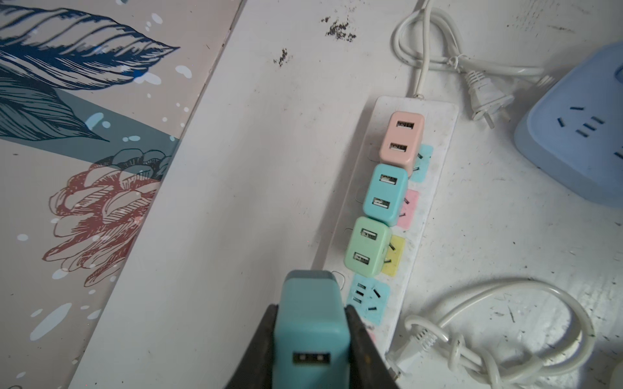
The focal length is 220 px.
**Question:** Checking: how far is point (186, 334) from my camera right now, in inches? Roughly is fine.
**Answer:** The depth is 12 in.

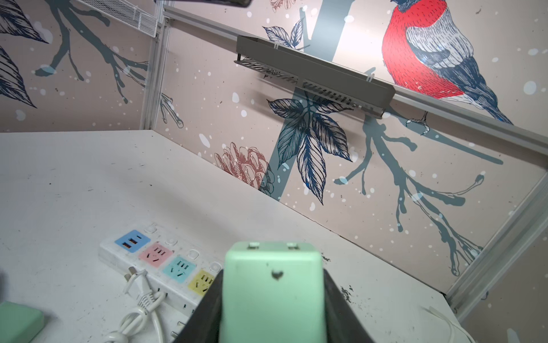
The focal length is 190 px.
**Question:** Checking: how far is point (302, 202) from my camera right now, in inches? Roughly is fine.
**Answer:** The depth is 26 in.

